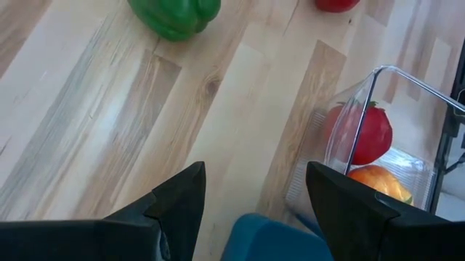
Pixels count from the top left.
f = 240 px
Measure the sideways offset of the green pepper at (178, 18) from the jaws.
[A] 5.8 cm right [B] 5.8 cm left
[B]
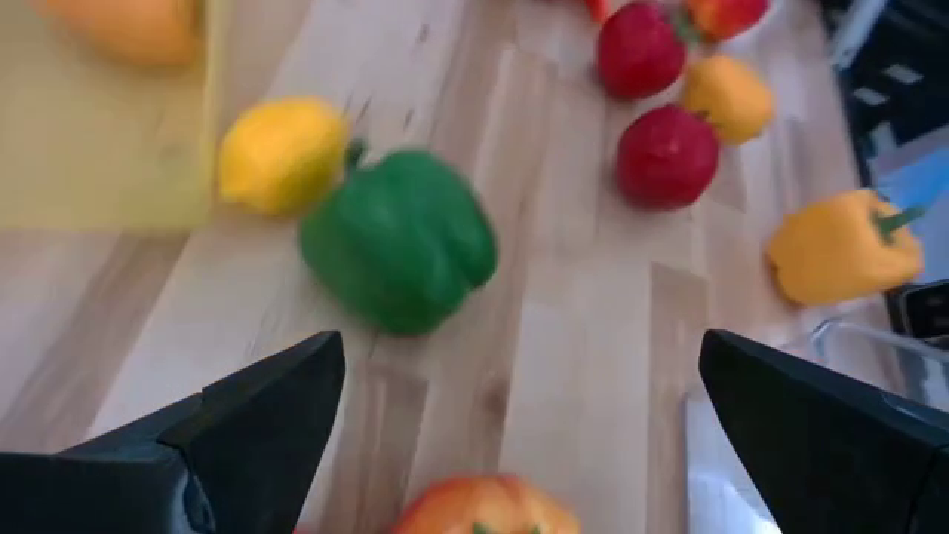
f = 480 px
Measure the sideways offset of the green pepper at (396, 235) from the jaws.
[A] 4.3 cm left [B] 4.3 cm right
[A]
